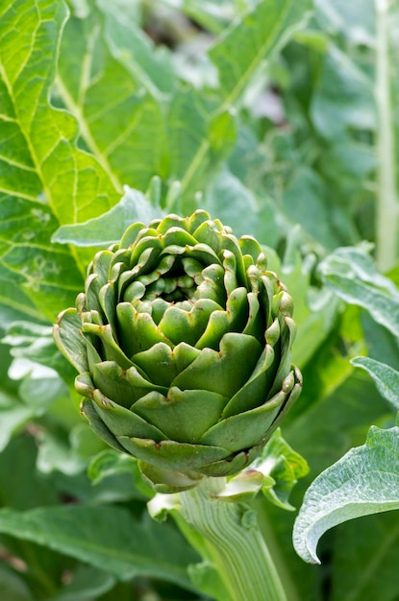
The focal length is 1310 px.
What's the camera depth reading for the green artichoke (centimeters)? No need to be exact. Answer in JSON.
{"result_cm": 48}
Say the depth of the spot at pixel x=191, y=360. Use centimeters. No need to be exact. Answer in JSON.
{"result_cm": 49}
Determine whether the spot at pixel x=33, y=182 is located at a distance greater than 40 cm from the camera. Answer in JSON.
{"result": true}
74 cm: is the spot at pixel x=355, y=462 farther than that from the camera? Answer in JSON.
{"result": false}
Find the depth of the spot at pixel x=331, y=491. Use centimeters. No need to be exact. Answer in JSON.
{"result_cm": 50}
Find the real distance, not the image one, between the spot at pixel x=33, y=182 and the green artichoke located at x=183, y=347. Use centimeters. No need to be exact. Answer in JSON.
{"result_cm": 20}
